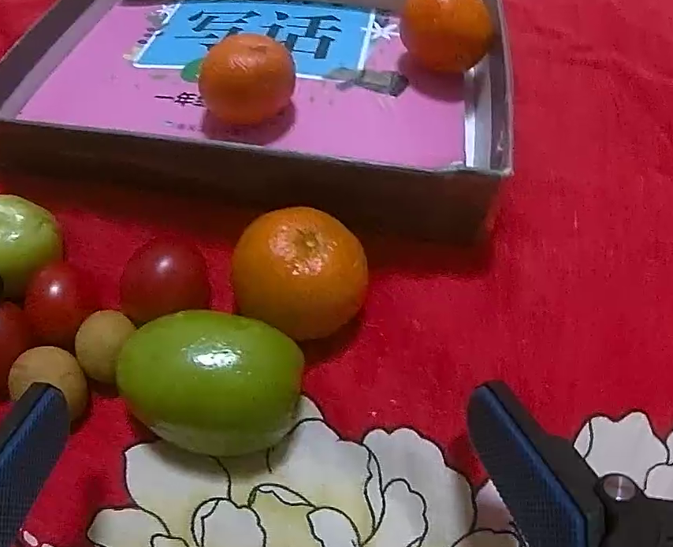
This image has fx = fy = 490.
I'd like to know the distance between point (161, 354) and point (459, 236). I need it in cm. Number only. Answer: 10.4
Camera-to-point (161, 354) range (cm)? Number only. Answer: 12.2
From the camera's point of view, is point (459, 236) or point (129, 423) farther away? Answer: point (459, 236)
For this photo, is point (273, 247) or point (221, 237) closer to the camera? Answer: point (273, 247)
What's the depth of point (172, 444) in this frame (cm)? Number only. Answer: 13.5
